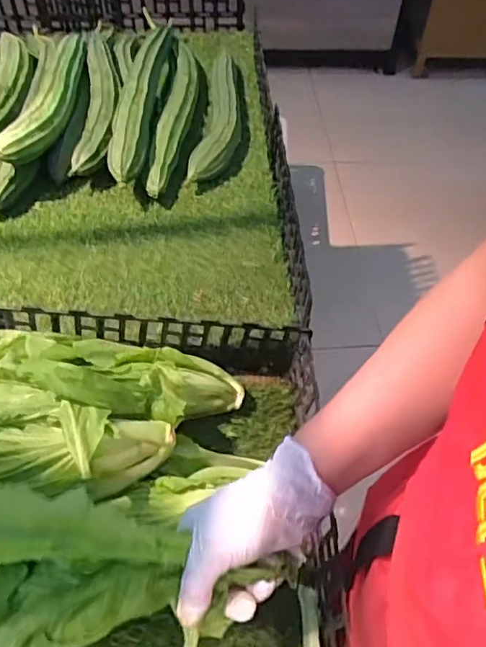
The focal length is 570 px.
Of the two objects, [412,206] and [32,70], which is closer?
[32,70]

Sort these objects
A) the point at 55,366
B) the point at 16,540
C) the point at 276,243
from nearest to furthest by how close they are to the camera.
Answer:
1. the point at 16,540
2. the point at 55,366
3. the point at 276,243

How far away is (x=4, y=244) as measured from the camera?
0.71 metres

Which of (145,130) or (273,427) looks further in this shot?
(145,130)

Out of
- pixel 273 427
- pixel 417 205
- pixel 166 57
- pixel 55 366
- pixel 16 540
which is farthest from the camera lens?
pixel 417 205

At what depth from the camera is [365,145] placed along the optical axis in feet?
6.18

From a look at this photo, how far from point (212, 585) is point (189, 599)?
0.02 meters

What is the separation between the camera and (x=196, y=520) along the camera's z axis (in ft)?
1.40

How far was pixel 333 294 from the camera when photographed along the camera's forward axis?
156.6cm

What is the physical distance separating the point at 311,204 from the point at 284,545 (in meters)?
1.42

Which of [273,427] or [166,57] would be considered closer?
[273,427]

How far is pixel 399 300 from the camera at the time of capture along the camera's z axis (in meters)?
1.59

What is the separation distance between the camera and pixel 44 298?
0.67 m

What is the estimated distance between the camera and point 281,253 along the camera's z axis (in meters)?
0.71

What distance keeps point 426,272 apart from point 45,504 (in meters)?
1.46

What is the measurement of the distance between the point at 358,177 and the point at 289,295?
134.6 cm

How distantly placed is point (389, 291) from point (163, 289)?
3.460ft

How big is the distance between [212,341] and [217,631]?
286 millimetres

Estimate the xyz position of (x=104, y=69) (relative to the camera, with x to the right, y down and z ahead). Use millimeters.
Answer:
(-200, -367, 815)

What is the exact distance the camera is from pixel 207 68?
933 millimetres

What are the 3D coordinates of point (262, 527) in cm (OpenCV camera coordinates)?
(1.3, 13.9, 40.0)

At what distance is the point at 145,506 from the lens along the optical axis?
1.714ft

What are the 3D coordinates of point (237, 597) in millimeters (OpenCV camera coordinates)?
(-3, 190, 410)
